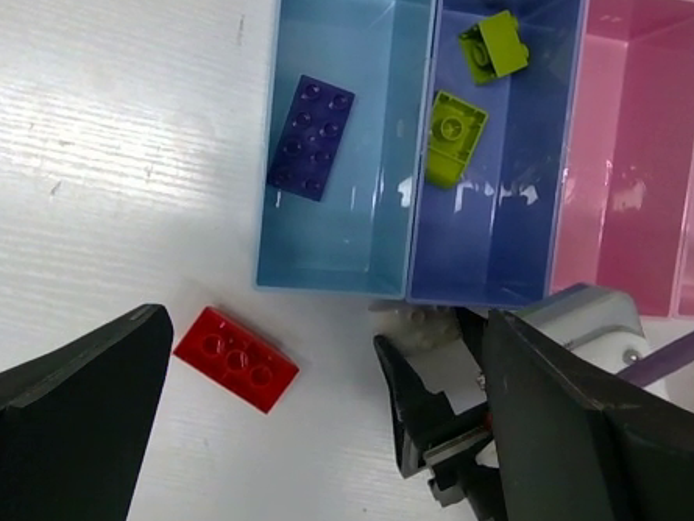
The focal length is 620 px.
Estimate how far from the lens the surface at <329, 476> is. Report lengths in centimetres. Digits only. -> 37.8
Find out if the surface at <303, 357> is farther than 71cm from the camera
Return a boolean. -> false
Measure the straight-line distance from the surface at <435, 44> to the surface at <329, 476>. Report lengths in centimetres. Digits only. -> 25.7
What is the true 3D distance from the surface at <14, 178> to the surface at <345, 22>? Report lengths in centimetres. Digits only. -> 19.9
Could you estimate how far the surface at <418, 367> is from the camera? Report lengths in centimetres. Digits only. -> 37.8
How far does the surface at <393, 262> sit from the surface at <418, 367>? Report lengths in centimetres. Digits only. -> 9.5
